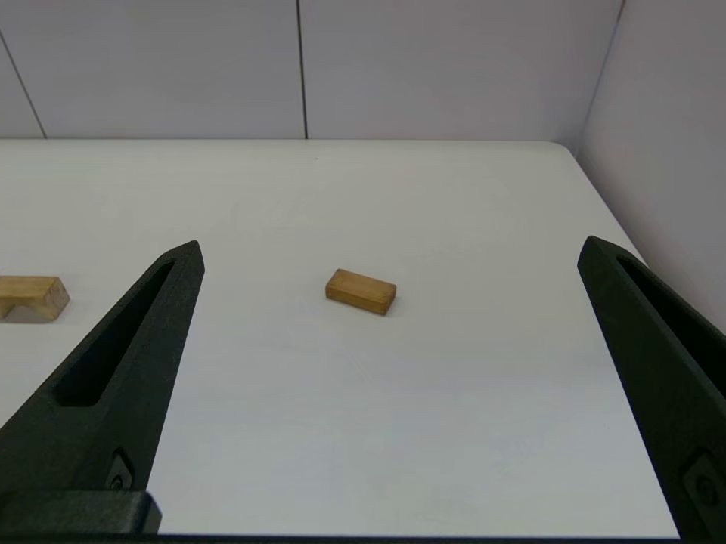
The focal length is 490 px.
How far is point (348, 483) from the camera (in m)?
0.315
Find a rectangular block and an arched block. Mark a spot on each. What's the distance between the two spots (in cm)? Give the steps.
Rectangular block: at (361, 290), depth: about 43.8 cm
Arched block: at (23, 297), depth: about 41.5 cm
Gap across the image: about 29.0 cm
Depth gap = 43.8 - 41.5 = 2.3 cm
Total distance = sqrt(gap across the image^2 + depth gap^2) = sqrt(29.0^2 + 2.3^2) = 29.1 cm
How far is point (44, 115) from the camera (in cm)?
68.8
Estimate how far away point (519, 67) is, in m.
0.632
